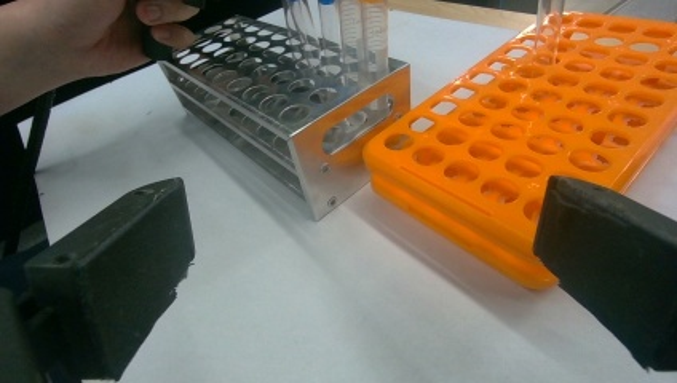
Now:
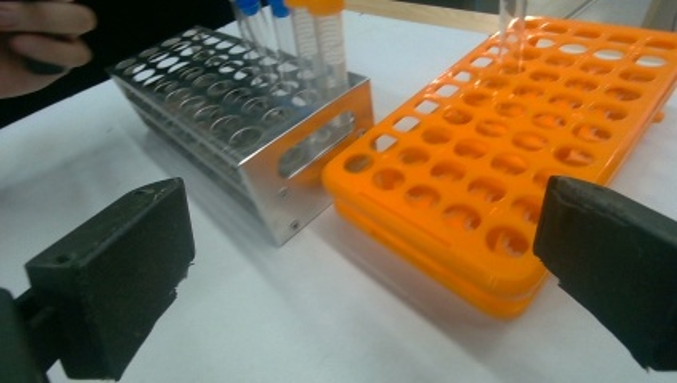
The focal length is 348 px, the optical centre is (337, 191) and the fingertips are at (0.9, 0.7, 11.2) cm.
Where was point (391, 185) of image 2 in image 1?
[431, 162]
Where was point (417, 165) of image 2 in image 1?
[455, 144]
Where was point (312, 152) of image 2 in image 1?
[351, 132]
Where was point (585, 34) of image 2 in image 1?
[620, 28]
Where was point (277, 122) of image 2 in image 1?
[322, 100]
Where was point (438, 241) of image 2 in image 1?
[478, 210]
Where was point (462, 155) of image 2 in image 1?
[499, 136]
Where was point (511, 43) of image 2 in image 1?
[546, 36]
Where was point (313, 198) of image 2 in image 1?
[350, 178]
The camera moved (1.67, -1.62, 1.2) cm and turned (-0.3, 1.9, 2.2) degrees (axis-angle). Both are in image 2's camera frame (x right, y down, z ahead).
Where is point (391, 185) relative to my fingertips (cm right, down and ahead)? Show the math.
Same point in image 1: (431, 162)
Lens distortion: small
With the camera's turn undone = (431, 162) rotated by (0.3, -1.9, -2.2) degrees = (418, 157)
Disparity in y = 157 - 185 = -28 px
Pixels from centre = 157 - 191 = -34 px
Depth = (focal length × move down - pixels from centre × move ahead) / disparity = (348 × (-1.62) - (-34) × 1.2) / (-28) = (-563.76 - (-40.8)) / (-28) = -522.96 / (-28) = 18.7 cm
Right of the camera = (x - centre x) × depth / focal length = (391 - 337) × 18.7 / 348 = 2.9 cm
Down from the camera = (y - centre y) × depth / focal length = (185 - 191) × 18.7 / 348 = -0.3 cm
Offset = (right, down, depth) - fingertips = (2.9, -0.3, 18.7) - (0.9, 0.7, 11.2) = (2.0, -1.0, 7.5) cm
Would closing now pinch that exact spot? no
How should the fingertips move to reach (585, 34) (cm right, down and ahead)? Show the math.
Same point in image 1: (620, 28)
Lens distortion: small
With the camera's turn undone = (620, 28) rotated by (0.3, -1.9, -2.2) degrees = (596, 20)
Disparity in y = 20 - 34 = -14 px
Pixels from centre = 20 - 191 = -171 px
Depth = (focal length × move down - pixels from centre × move ahead) / disparity = (348 × (-1.62) - (-171) × 1.2) / (-14) = (-563.76 - (-205.2)) / (-14) = -358.56 / (-14) = 25.6 cm
Right of the camera ≈ 18.4 cm
Down from the camera ≈ -11.7 cm
Offset = (right, down, depth) - fingertips = (18.4, -11.7, 25.6) - (0.9, 0.7, 11.2) = (17.5, -12.4, 14.4) cm
Would closing now pinch that exact spot? no
